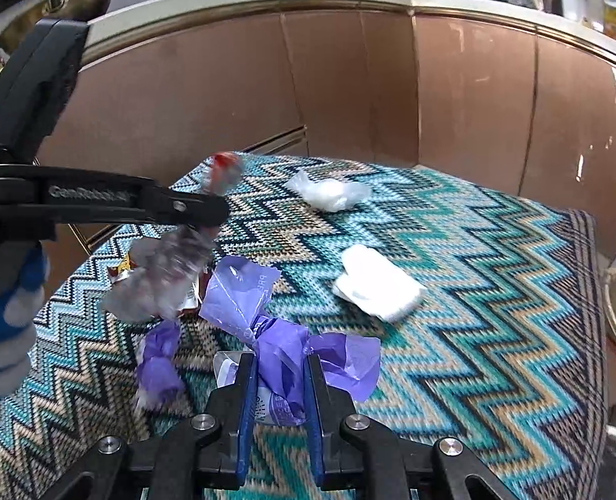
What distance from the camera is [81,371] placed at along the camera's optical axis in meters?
0.209

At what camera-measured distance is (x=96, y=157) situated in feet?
1.390

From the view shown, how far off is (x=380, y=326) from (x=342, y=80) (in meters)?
0.742

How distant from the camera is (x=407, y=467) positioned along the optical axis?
0.195 ft

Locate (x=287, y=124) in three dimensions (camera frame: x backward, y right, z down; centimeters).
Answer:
(-69.3, -4.4, -30.2)

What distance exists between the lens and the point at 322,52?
659 millimetres

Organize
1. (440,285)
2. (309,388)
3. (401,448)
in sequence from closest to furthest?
(401,448)
(309,388)
(440,285)

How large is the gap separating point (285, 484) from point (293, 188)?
0.299 metres

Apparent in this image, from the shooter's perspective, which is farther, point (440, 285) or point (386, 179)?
point (386, 179)

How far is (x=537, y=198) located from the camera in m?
0.853

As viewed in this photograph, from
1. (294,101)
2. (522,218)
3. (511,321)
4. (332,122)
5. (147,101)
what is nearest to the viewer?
(511,321)

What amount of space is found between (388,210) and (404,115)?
86.4 centimetres

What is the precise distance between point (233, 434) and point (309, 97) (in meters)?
0.763

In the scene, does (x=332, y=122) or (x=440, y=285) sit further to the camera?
(x=332, y=122)

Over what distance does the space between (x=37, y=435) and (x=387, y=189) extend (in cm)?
45.5

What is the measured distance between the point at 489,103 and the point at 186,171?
0.957m

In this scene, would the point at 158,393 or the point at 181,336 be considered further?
the point at 181,336

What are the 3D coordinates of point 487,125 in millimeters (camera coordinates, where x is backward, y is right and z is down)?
(-871, 629, -447)

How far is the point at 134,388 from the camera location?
0.643 ft

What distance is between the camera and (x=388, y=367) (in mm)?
192

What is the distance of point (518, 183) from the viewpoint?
892 mm

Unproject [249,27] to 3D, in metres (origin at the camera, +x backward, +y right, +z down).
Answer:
(-0.507, -0.106, -0.471)

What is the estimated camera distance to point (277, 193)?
380mm
